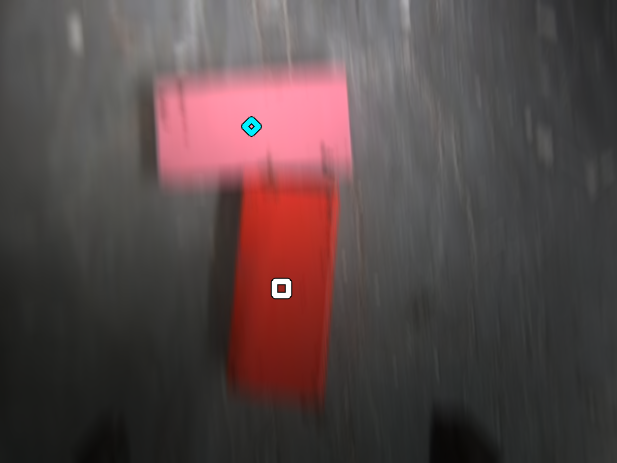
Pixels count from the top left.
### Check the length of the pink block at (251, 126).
59 millimetres

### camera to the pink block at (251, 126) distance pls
165 millimetres

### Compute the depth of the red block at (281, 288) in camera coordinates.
162 millimetres

